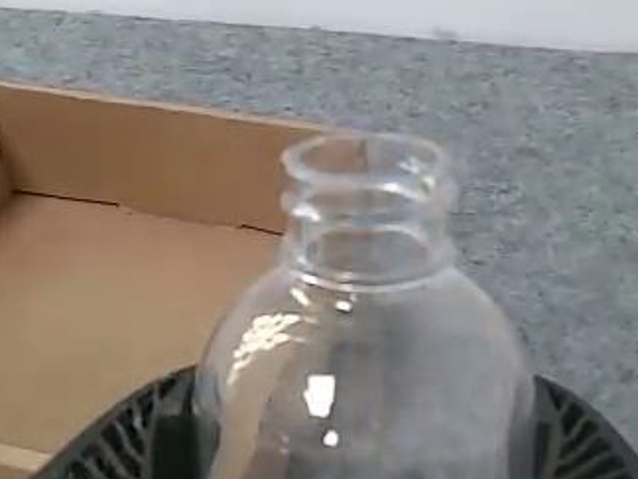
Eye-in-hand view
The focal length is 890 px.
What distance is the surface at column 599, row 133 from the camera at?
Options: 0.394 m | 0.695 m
0.394 m
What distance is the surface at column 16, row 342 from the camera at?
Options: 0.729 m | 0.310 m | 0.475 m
0.310 m
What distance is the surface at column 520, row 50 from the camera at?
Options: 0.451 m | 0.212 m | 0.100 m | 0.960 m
0.451 m
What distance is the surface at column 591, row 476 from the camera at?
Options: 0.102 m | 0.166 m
0.102 m
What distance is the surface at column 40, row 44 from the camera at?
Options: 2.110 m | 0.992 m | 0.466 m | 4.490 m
0.466 m
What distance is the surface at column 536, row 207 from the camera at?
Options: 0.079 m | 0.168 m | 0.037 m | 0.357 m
0.357 m
